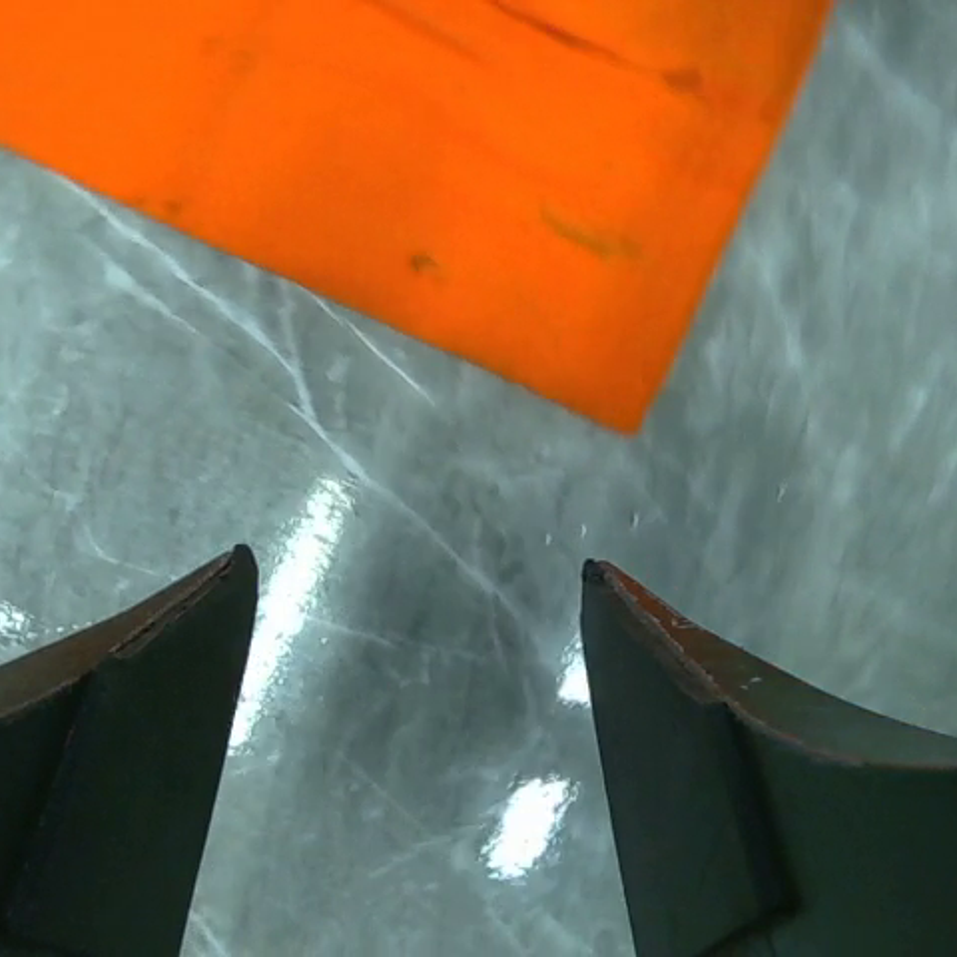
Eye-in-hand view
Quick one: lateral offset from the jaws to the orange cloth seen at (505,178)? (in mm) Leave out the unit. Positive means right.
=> 22
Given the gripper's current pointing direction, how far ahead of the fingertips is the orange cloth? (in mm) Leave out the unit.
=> 140
